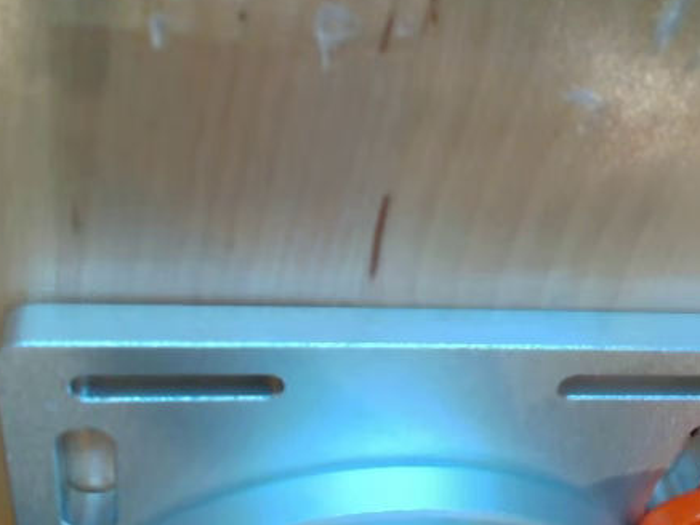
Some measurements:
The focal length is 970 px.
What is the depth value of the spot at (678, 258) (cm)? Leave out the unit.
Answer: 14.5
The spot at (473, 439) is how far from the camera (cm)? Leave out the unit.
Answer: 15.9
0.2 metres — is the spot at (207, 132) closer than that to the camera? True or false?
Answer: true
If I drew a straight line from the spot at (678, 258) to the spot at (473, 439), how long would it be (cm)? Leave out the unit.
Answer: 4.4
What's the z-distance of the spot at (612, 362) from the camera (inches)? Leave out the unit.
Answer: 5.9
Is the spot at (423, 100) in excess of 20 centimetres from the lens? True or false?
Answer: false
